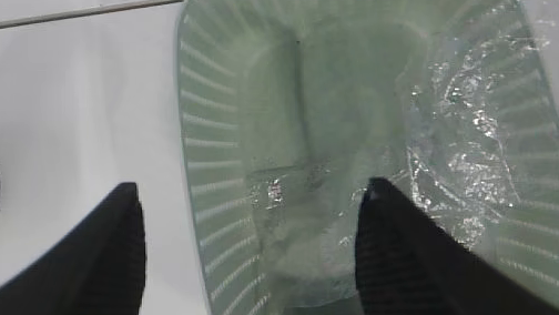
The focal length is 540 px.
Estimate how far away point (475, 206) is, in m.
0.293
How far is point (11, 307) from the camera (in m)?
0.072
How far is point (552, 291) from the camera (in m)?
0.234
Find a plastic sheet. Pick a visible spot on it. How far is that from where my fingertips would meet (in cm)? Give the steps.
Where the fingertips would meet: pixel (248, 196), depth: about 12.1 cm
Plastic sheet: pixel (474, 135), depth: about 29.2 cm
Ahead = object depth - fingertip depth = 29.2 - 12.1 = 17.1 cm
Right of the fingertips: about 11.9 cm
Down from the fingertips: about 0.3 cm
Total distance = sqrt(ahead^2 + right^2 + down^2) = sqrt(17.1^2 + 11.9^2 + 0.3^2) = 20.8 cm
